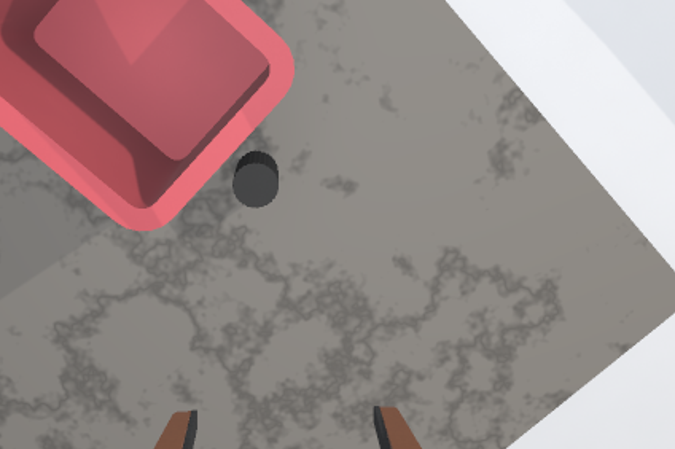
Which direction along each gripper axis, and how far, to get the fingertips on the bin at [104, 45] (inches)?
Left 2.9 inches, up 3.5 inches and forward 4.8 inches.

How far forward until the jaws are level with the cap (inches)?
4.0 inches.

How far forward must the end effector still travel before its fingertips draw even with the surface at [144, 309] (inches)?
5.0 inches.

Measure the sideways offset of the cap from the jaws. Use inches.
Left 0.4 inches.

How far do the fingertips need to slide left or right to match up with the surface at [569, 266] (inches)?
Right 5.1 inches.

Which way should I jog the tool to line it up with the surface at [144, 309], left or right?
Left.

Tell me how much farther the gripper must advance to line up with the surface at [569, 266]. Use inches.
5.1 inches.

